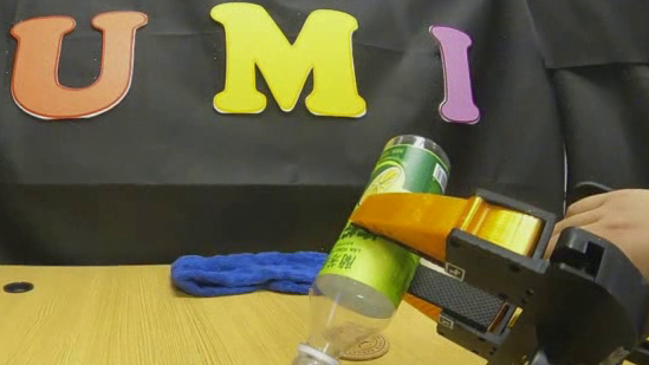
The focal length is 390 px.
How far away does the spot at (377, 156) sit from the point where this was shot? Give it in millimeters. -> 839 mm
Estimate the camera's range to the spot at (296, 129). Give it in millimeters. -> 777 mm
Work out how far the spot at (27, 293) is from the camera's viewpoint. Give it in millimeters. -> 411 mm
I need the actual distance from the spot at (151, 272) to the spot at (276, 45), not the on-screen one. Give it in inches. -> 23 in
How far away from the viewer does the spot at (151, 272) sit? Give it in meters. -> 0.62 m
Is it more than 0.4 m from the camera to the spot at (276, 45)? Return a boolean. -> true
